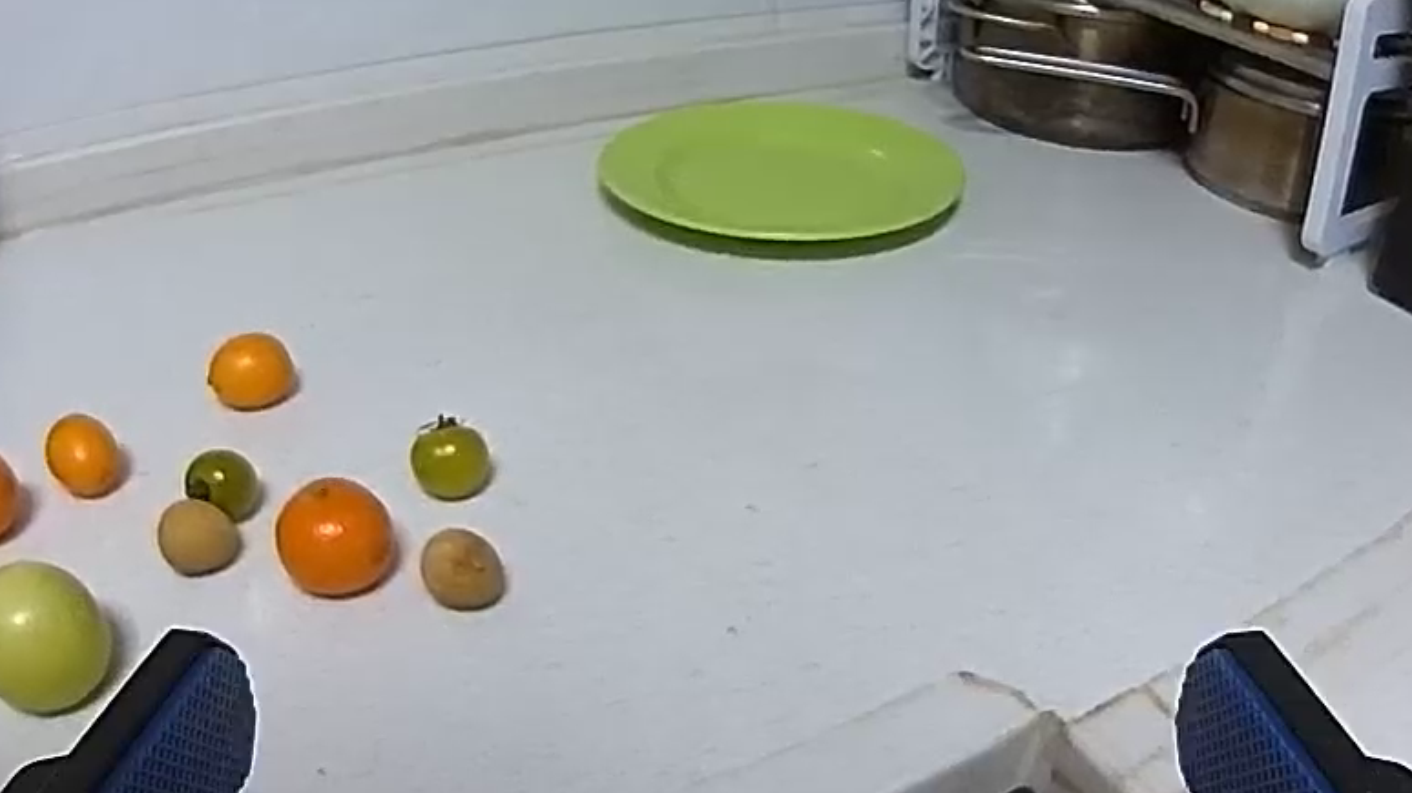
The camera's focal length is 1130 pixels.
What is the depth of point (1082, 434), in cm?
46.6
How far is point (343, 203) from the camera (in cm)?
66.8
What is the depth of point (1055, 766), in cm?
32.8
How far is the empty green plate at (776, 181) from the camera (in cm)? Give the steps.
True size ~ 22.2 cm
Edge pixels: (599, 172), (964, 172)
Apparent size = 964 - 599 = 365 px
Depth = focal length * true size / apparent size = 1130 * 22.2 / 365 = 68.7 cm
